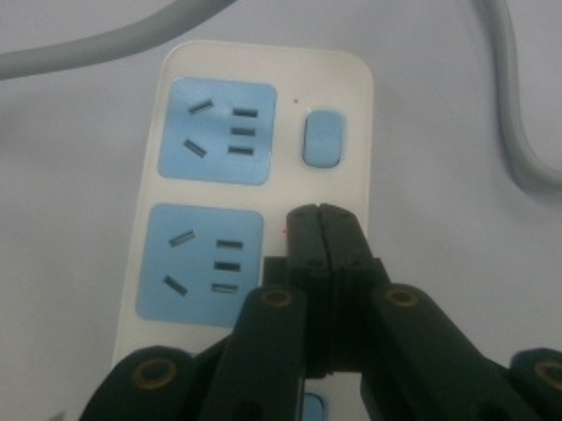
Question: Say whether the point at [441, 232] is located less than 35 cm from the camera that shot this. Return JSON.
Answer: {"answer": true}

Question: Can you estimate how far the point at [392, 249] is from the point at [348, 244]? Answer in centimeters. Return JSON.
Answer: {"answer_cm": 6.7}

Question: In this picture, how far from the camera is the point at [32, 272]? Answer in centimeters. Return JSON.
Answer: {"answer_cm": 13.9}

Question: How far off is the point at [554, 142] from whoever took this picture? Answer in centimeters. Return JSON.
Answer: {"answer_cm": 15.1}

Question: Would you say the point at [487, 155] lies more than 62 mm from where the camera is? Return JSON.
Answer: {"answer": true}

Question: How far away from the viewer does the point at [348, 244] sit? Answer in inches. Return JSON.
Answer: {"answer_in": 3.2}

